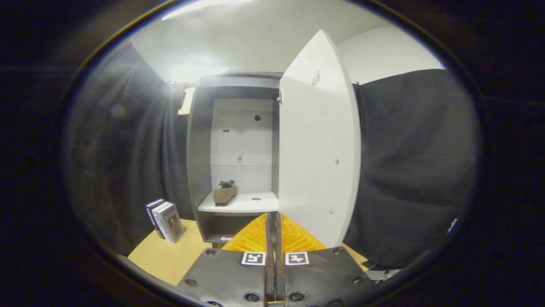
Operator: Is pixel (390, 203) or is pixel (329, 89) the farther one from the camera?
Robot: pixel (390, 203)
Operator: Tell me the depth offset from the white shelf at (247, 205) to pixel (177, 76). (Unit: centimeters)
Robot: 26.8 centimeters
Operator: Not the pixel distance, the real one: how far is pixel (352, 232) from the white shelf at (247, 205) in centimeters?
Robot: 106.2 centimeters
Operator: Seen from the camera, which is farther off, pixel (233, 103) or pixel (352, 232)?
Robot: pixel (352, 232)
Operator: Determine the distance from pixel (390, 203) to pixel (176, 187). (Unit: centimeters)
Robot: 157.4 centimeters
